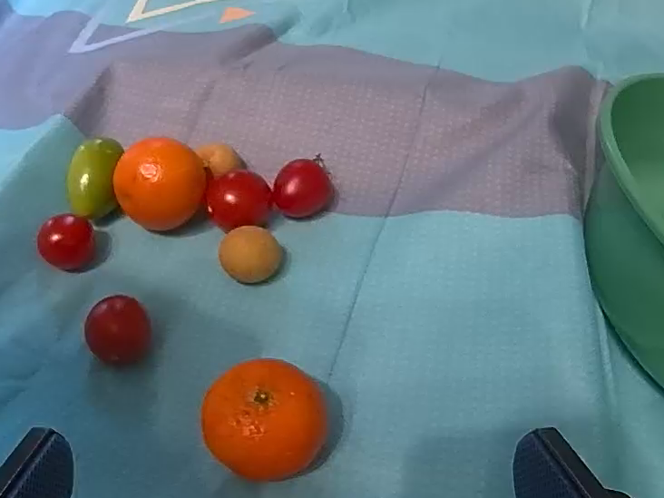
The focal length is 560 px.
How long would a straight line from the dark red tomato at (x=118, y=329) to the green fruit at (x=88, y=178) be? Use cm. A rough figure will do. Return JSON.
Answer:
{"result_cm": 9}
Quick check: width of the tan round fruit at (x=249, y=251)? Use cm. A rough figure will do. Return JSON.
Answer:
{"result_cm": 3}
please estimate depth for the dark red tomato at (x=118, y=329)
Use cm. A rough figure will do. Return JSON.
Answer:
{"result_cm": 21}
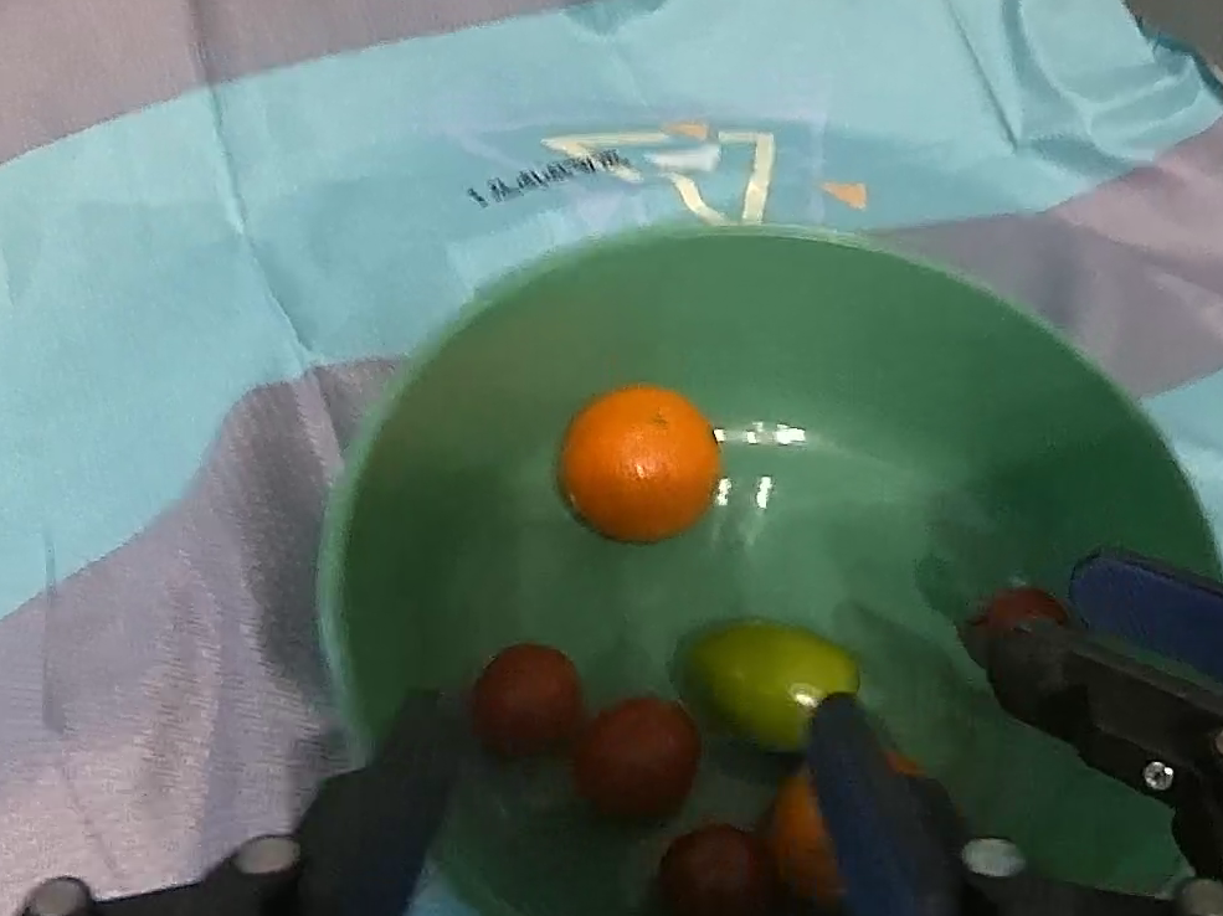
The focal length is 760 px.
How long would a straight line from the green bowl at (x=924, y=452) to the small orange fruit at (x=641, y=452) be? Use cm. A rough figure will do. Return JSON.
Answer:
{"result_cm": 10}
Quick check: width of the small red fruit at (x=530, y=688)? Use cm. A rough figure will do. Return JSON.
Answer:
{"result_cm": 3}
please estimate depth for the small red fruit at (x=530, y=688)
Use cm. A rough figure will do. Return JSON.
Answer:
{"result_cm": 18}
